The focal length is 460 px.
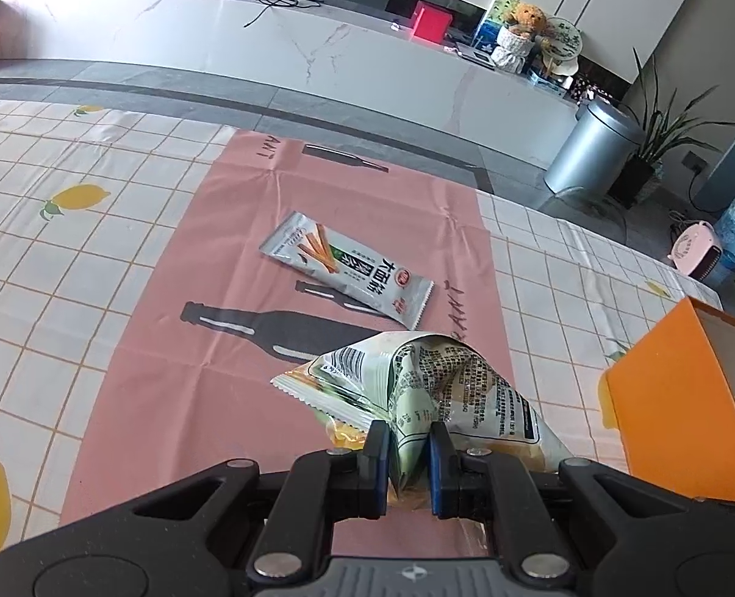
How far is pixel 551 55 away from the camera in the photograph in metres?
1.532

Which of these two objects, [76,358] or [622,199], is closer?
[76,358]

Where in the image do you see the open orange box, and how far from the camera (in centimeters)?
(687, 405), 27.5 centimeters

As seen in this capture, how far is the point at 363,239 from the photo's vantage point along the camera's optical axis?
40.8cm

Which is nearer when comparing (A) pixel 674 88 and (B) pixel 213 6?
(B) pixel 213 6

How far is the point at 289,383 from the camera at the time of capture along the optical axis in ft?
0.568

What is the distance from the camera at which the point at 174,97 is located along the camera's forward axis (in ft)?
4.273

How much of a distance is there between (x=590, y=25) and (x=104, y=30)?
1.916 m

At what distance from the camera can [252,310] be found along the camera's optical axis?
0.322m

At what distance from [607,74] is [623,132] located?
48.3 centimetres

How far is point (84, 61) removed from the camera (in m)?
1.360

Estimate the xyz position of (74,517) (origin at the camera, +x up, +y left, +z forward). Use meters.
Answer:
(-0.115, 0.164, 0.190)

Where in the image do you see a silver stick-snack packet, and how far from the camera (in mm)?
(351, 271), 365 mm

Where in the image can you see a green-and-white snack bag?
[443,381]

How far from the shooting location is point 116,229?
335 mm

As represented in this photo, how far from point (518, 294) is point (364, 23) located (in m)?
1.415

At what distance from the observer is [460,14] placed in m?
1.563

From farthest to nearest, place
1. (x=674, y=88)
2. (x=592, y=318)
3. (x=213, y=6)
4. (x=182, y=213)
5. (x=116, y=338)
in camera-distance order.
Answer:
1. (x=674, y=88)
2. (x=213, y=6)
3. (x=592, y=318)
4. (x=182, y=213)
5. (x=116, y=338)

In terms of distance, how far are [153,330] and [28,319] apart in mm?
100

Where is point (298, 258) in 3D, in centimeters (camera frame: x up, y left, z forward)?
(3.2, 5.5, 35.9)
